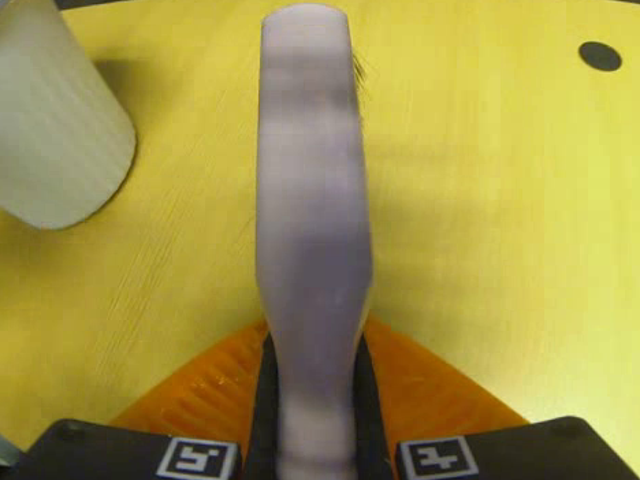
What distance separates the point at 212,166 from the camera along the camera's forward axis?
40.9 centimetres

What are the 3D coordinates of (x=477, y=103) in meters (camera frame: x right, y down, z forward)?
(0.157, -0.146, 0.389)

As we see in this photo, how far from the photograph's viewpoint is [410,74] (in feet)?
1.370

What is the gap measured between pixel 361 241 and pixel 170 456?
0.259 feet

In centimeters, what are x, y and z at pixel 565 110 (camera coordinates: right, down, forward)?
(24.6, -13.3, 36.7)

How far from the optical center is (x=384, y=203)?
0.365 metres

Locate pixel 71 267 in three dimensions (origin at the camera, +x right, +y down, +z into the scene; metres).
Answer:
(-0.250, 0.043, 0.396)

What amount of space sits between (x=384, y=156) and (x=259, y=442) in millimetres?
333

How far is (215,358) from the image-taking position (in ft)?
0.410

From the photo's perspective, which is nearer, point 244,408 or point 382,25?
point 244,408

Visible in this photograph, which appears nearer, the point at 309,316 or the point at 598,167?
the point at 309,316

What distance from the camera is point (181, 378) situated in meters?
0.113

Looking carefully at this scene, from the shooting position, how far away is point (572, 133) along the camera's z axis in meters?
0.355

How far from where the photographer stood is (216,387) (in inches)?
4.35

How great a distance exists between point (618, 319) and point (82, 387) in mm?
454

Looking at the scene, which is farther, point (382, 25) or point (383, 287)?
point (382, 25)

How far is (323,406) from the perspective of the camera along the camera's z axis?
11.0 cm

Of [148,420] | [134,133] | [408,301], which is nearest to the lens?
[148,420]

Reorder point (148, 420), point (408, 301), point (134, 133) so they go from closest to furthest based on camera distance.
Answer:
point (148, 420), point (408, 301), point (134, 133)

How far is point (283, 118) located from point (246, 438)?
98mm

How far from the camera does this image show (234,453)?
0.079 metres

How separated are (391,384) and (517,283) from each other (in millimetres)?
243

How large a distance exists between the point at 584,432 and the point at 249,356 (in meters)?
0.095
